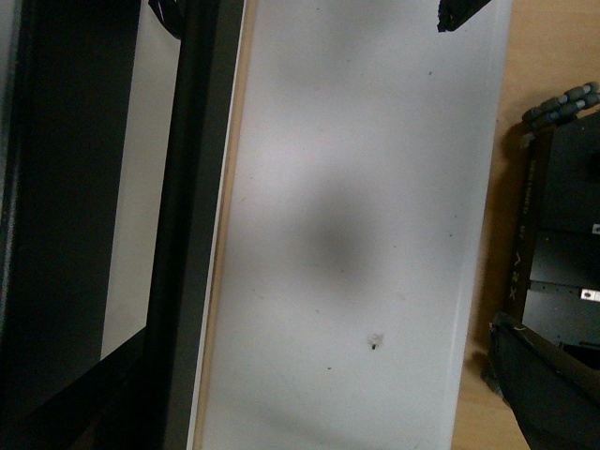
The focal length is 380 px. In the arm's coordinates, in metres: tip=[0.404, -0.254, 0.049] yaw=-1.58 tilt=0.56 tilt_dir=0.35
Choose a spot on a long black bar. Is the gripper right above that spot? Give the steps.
Long black bar: pixel (199, 187)
Where the gripper would land: (357, 264)
Offset right in the image ≈ -0.023 m
Offset up in the image ≈ 0.030 m
Image right, in the arm's axes = (cos(yaw), sin(yaw)) = (cos(-1.58), sin(-1.58)) = (-0.009, -1.000)
Image up, in the arm's axes = (-sin(yaw), cos(yaw)) = (1.000, -0.009)
Move = offset right × image right + offset up × image up = -0.023 × (-0.009, -1.000) + 0.030 × (1.000, -0.009) = (0.030, 0.023) m
Goal = tip + move = (0.404, -0.254) + (0.030, 0.023) = (0.434, -0.231) m
Length of the move = √(0.030² + 0.023²) = 0.038 m
Lined up (within 0.02 m)? 0.038 ≥ 0.02, so no
